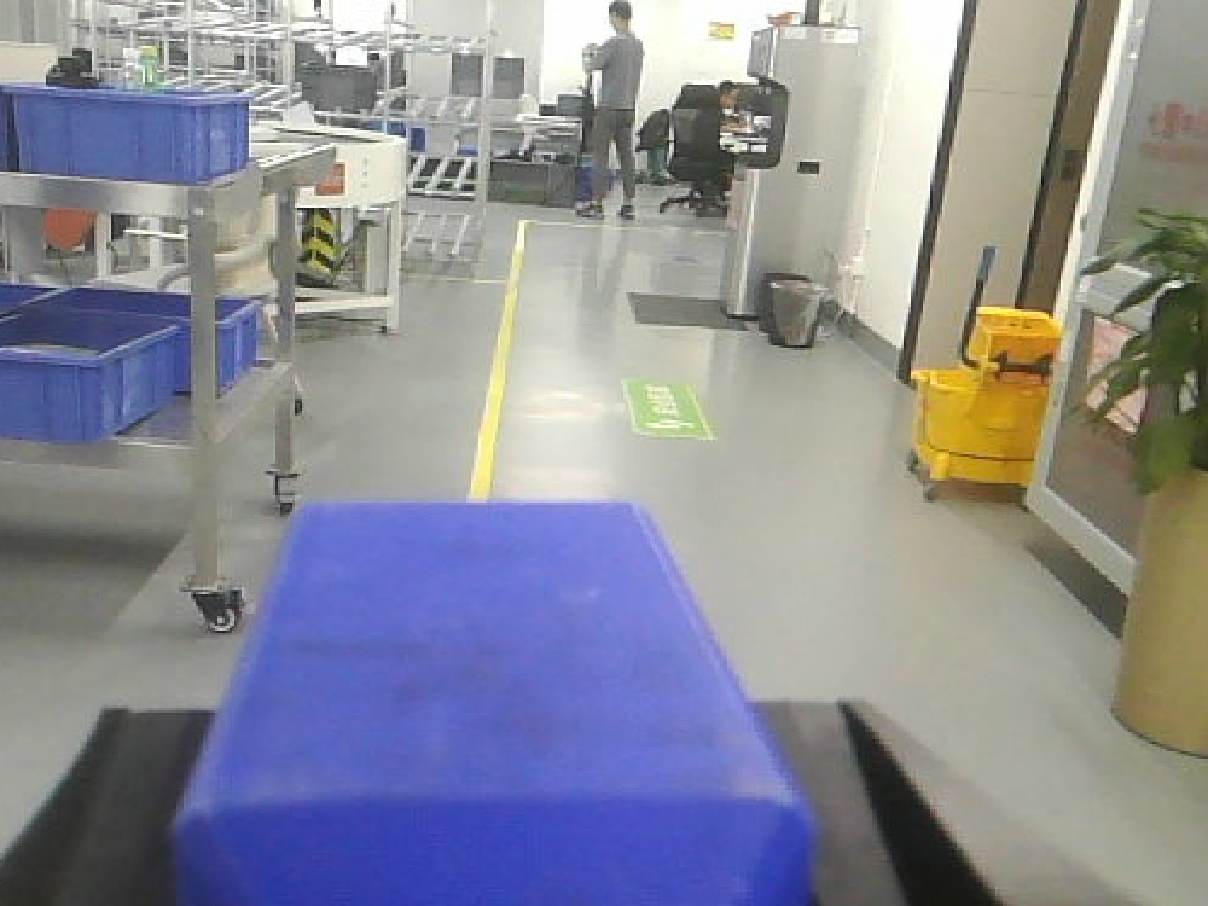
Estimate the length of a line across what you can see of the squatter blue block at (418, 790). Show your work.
Physical span ≈ 3.8 cm
Opposite edges: (187, 790), (798, 790)
Span in pixels = 798 − 187 = 611 px
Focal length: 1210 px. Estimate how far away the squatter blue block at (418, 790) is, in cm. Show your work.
Depth = focal length × physical span ÷ span in pixels = 1210 × 3.8 ÷ 611 = 7.5 cm
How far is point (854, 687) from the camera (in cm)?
224.1
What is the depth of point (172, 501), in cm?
291.5
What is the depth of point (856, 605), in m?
2.563
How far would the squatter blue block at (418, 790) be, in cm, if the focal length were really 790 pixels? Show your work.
Depth = focal length × physical span ÷ span in pixels = 790 × 3.8 ÷ 611 = 4.9 cm
